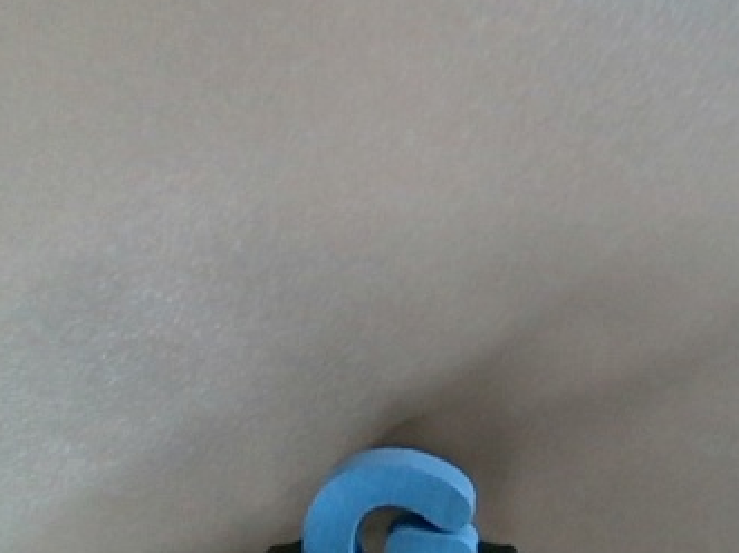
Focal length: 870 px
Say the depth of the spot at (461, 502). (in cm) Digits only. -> 14.6
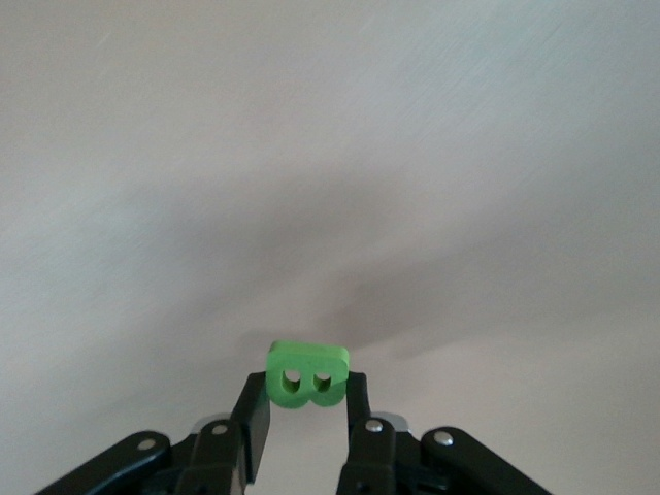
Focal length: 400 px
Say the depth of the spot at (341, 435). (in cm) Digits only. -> 20.5
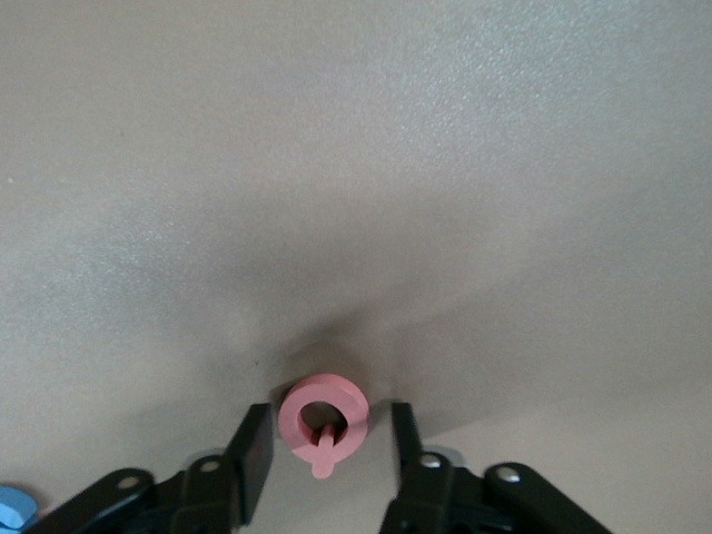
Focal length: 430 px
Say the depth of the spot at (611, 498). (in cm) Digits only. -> 16.5
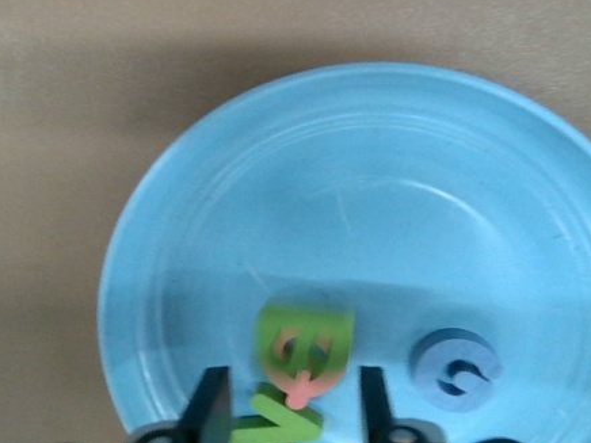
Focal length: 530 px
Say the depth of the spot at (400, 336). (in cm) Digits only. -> 20.0
